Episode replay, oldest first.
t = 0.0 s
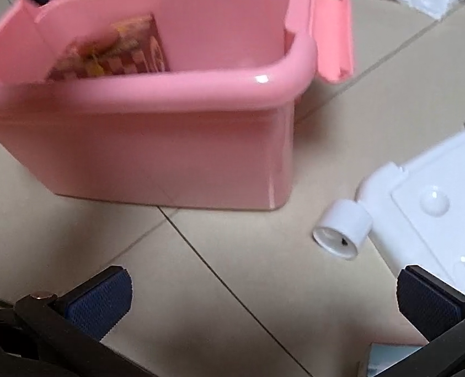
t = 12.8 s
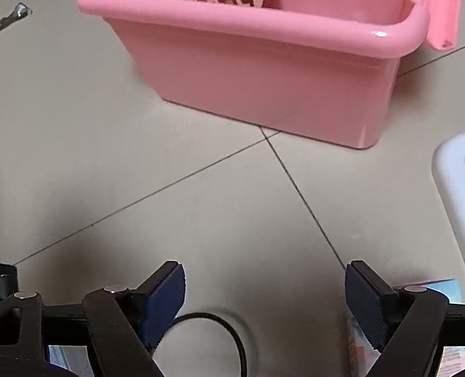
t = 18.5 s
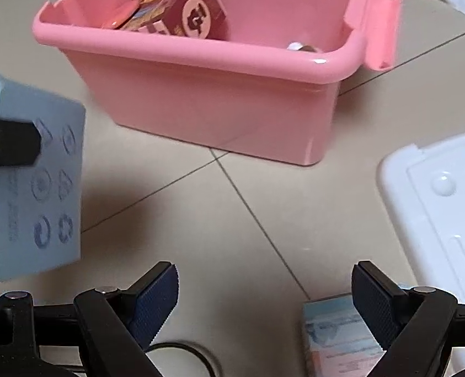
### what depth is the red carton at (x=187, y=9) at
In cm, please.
about 36.3 centimeters

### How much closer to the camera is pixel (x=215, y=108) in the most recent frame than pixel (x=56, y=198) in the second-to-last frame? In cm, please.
7.2 centimeters

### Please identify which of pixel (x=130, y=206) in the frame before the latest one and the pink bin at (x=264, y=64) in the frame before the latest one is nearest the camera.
the pink bin at (x=264, y=64) in the frame before the latest one

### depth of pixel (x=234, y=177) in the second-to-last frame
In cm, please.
about 37.0 centimeters

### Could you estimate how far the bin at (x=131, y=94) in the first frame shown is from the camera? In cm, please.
about 19.9 centimeters

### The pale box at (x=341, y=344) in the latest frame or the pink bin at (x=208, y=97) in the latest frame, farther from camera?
the pink bin

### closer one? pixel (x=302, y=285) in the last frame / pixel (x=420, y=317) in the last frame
pixel (x=420, y=317) in the last frame

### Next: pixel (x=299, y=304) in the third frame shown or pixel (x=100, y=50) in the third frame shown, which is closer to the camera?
pixel (x=100, y=50) in the third frame shown

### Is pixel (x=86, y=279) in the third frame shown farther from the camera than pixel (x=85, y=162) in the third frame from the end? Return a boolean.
true

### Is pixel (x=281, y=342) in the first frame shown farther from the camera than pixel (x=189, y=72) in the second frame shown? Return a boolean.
false

